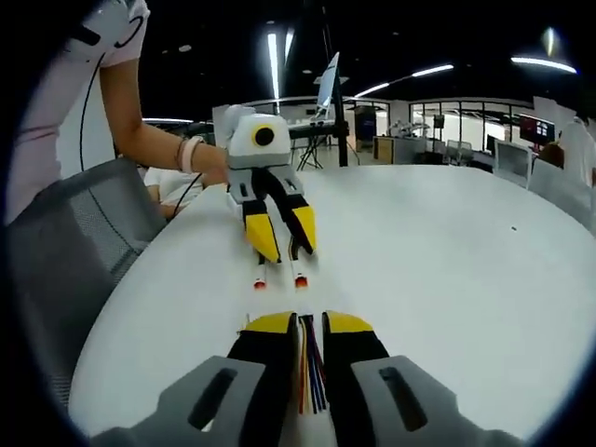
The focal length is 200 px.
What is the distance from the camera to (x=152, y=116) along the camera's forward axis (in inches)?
142.32

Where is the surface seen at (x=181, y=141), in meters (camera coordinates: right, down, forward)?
(-0.219, -0.155, 0.275)

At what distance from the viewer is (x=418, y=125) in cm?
422.2

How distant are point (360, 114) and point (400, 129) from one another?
1.357 metres

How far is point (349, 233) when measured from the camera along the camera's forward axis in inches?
9.45

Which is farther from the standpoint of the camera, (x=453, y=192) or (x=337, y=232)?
(x=453, y=192)

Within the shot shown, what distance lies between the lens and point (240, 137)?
7.74 inches

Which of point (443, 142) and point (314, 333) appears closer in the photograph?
point (314, 333)

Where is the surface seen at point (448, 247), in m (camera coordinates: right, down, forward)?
(0.170, 0.023, 0.188)

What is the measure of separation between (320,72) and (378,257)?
17.754 ft

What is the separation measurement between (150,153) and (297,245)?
0.317 m

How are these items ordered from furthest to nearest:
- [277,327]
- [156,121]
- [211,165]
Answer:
[156,121] > [211,165] > [277,327]

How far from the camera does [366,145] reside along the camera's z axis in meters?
5.433

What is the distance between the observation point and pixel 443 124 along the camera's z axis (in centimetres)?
316.0

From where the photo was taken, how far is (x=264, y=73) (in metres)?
3.579

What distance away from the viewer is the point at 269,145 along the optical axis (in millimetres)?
213

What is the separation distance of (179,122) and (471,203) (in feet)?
22.584
